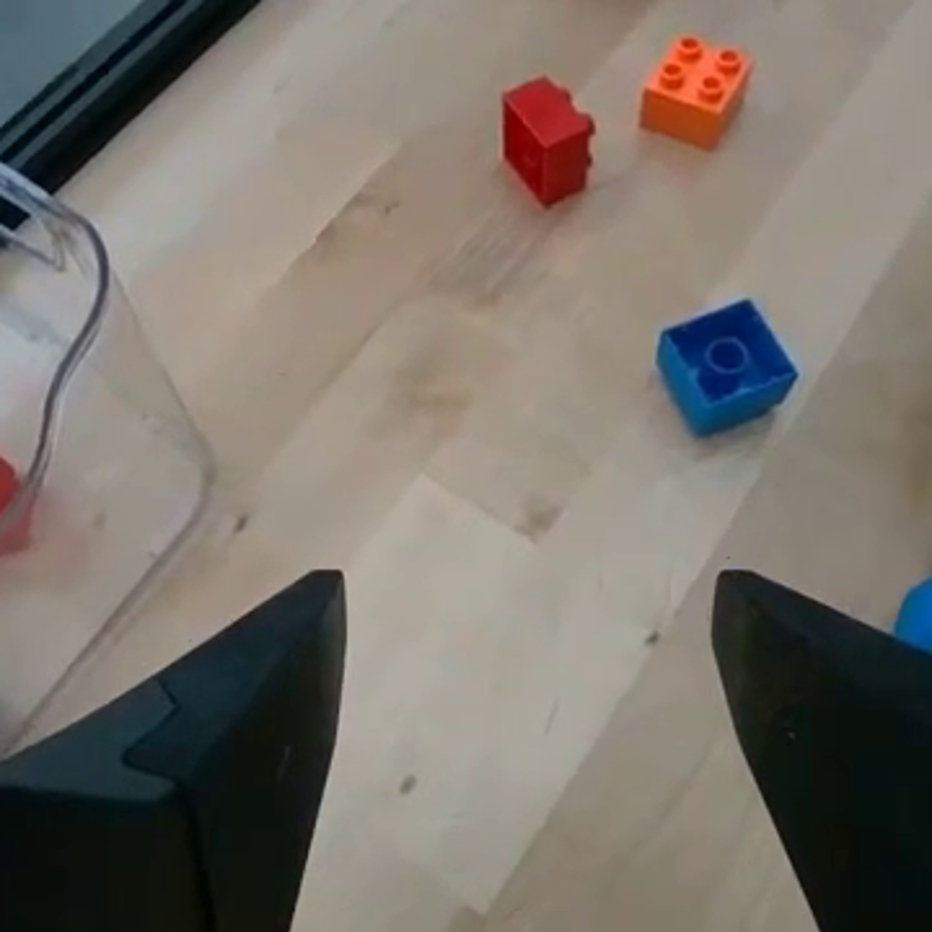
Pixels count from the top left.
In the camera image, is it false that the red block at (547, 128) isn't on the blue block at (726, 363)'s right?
No.
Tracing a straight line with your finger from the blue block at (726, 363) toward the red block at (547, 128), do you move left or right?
Left.
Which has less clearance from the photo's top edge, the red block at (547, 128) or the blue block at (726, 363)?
The red block.
